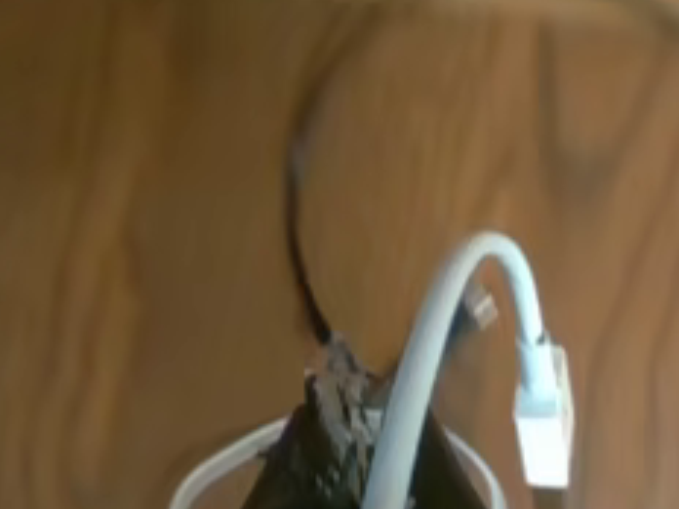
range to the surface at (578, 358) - 0.452 m
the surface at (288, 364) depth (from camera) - 0.479 m
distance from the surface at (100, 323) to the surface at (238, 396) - 0.085 m
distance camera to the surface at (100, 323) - 0.505 m
